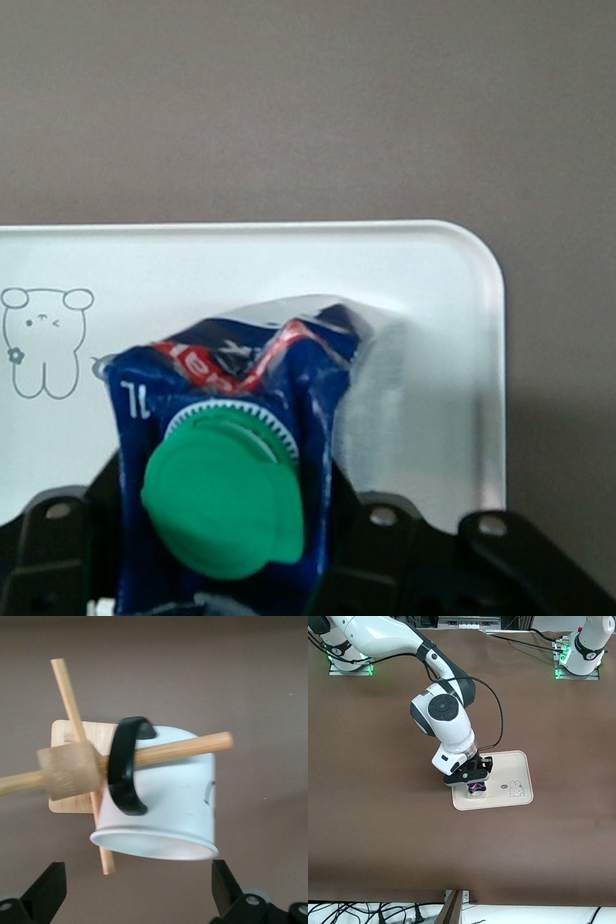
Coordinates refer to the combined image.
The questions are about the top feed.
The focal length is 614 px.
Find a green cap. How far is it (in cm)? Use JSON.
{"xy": [224, 500], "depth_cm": 11.6}
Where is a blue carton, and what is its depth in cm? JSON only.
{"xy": [239, 381], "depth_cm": 12.7}
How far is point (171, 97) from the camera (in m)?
0.35
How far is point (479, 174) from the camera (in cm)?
30.6
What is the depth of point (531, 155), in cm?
30.1
